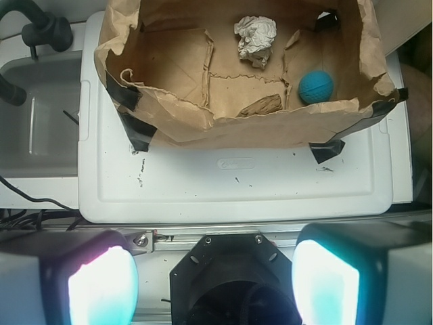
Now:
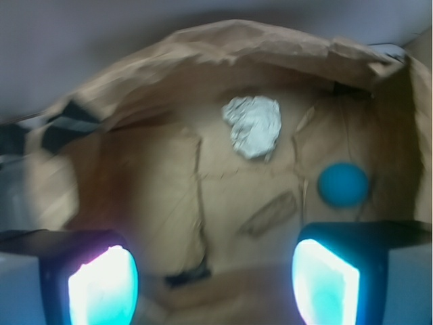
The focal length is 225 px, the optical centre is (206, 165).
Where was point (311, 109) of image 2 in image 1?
[297, 31]
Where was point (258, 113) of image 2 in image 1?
[261, 22]
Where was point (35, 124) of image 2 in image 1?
[79, 29]
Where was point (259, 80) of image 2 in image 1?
[263, 11]
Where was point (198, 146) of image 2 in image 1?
[212, 52]
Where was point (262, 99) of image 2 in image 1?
[264, 18]
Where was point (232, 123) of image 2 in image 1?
[240, 37]
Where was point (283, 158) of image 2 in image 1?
[274, 71]
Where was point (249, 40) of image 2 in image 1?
out of view
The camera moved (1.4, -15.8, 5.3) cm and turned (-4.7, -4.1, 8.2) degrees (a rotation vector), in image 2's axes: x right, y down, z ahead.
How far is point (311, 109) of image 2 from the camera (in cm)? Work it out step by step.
In image 1: (297, 31)
Lens distortion: too large to triangulate
Depth ≈ 19.9 cm
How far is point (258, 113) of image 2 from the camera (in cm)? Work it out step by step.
In image 1: (261, 22)
Lens distortion: too large to triangulate
Depth ≈ 18.7 cm
